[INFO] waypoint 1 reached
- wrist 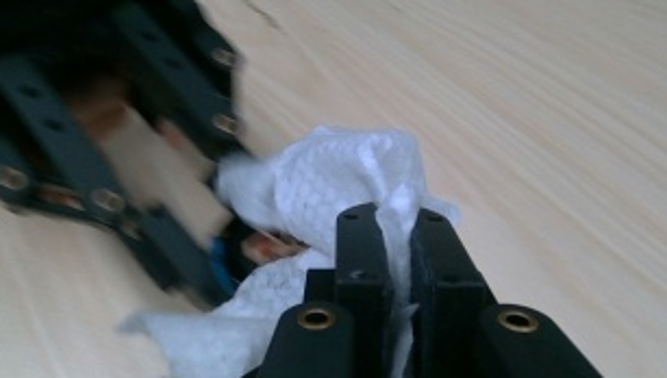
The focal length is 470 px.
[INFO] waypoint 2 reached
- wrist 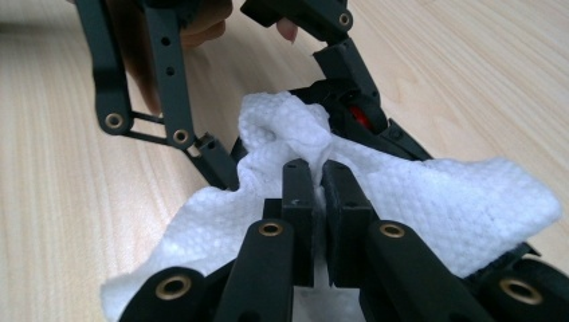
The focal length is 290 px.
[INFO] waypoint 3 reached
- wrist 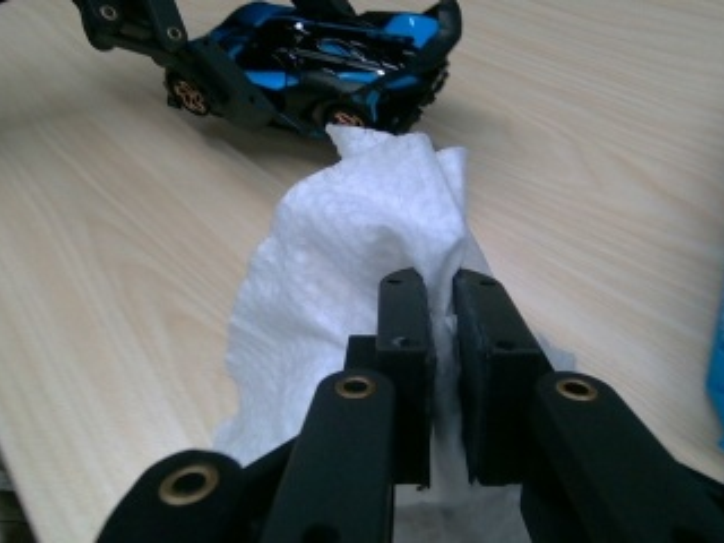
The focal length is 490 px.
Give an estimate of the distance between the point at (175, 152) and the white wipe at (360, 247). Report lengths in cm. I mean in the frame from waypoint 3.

20.0cm

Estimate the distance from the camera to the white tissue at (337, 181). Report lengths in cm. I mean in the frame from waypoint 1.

11.3cm

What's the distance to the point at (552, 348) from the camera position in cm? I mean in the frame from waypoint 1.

6.0cm

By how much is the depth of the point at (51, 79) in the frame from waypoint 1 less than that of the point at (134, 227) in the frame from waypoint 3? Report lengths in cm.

8.7cm

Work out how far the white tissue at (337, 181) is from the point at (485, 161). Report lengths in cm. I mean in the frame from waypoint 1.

14.4cm

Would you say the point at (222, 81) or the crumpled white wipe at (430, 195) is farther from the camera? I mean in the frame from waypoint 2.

the point at (222, 81)

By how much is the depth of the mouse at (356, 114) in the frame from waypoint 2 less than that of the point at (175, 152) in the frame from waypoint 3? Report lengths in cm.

13.8cm

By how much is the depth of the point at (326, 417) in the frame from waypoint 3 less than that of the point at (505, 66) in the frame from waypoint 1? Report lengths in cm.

22.9cm

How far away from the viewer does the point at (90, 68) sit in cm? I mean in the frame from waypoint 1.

16.7cm

